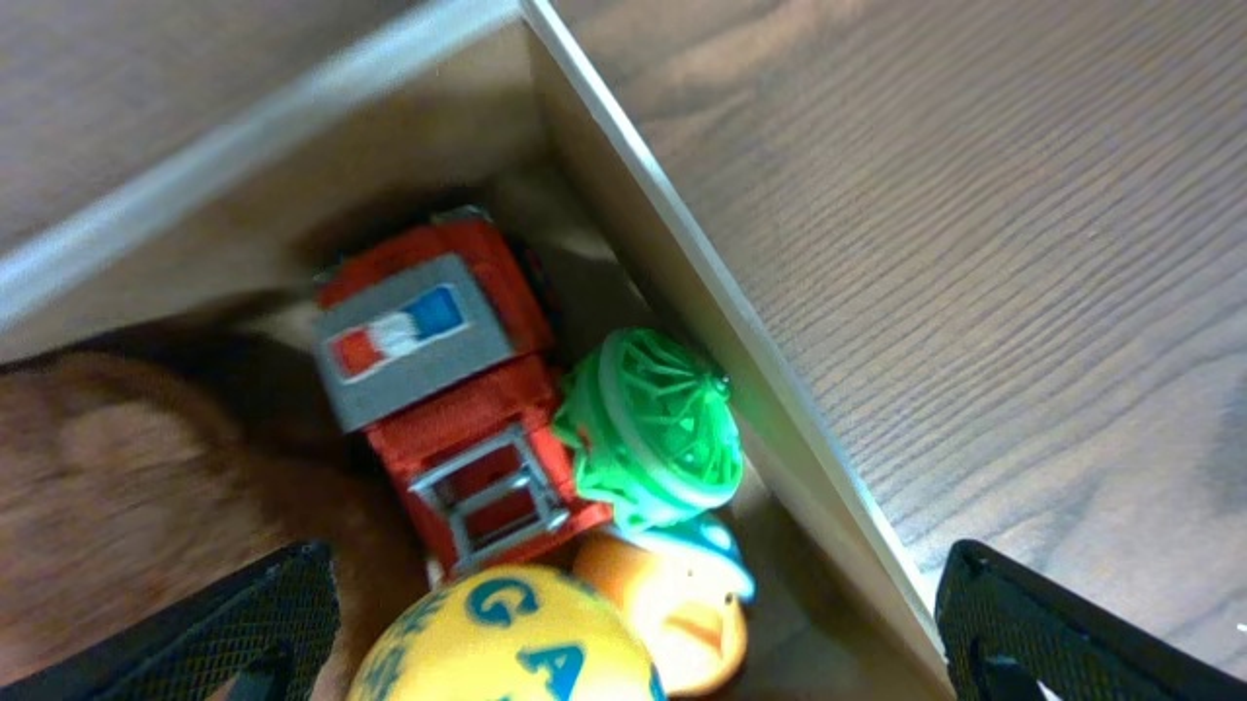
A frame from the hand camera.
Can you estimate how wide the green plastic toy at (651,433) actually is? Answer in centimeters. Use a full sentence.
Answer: The span of the green plastic toy at (651,433) from edge to edge is 3.9cm.
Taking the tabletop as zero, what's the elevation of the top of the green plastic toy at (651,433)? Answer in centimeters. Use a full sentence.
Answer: The top of the green plastic toy at (651,433) is 7.0cm above the tabletop.
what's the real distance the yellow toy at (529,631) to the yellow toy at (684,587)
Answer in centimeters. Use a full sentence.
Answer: The distance from the yellow toy at (529,631) to the yellow toy at (684,587) is 5.7cm.
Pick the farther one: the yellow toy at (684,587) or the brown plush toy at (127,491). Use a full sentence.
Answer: Between the yellow toy at (684,587) and the brown plush toy at (127,491), the object deeper in the scene is the yellow toy.
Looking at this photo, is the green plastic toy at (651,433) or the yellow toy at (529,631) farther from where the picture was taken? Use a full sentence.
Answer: Given the green plastic toy at (651,433) and the yellow toy at (529,631), the farther one from the lens is the green plastic toy.
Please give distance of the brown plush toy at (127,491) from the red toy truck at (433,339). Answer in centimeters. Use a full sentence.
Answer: The brown plush toy at (127,491) and the red toy truck at (433,339) sit about 6.1cm from each other.
